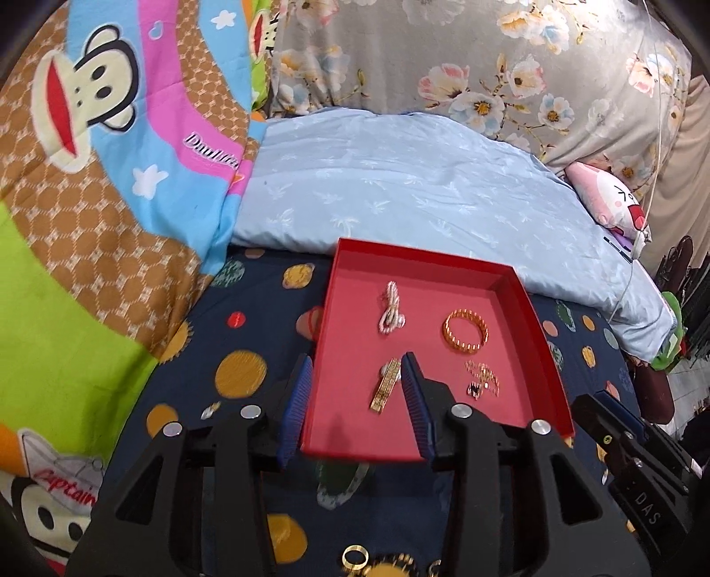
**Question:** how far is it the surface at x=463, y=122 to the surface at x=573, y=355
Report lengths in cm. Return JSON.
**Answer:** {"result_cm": 95.0}

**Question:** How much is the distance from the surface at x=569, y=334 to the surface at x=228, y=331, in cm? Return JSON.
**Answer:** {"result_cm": 46.8}

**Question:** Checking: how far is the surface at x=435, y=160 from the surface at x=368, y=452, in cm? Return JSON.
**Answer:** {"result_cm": 67.9}

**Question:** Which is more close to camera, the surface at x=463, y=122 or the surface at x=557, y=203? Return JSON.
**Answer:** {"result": "surface at x=557, y=203"}

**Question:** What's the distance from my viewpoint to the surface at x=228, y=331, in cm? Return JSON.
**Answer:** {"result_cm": 26.7}

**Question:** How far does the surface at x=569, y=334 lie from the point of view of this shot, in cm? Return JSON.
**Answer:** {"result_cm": 32.2}

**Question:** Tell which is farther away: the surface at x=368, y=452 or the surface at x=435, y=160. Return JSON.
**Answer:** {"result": "surface at x=435, y=160"}

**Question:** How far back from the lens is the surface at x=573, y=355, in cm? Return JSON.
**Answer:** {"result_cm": 29.3}

